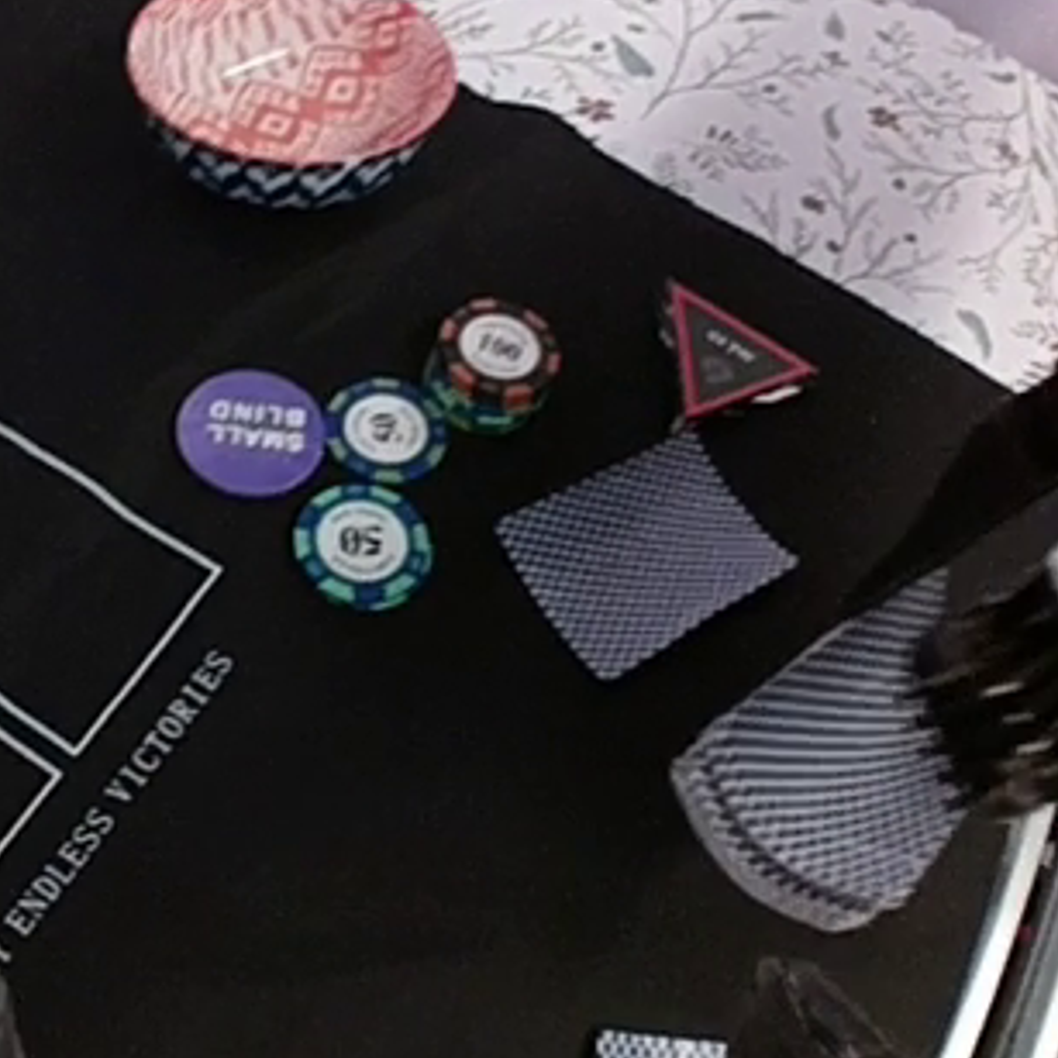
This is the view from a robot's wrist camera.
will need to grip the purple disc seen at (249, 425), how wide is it 4.7 cm.
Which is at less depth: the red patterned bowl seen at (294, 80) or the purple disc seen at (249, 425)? The purple disc.
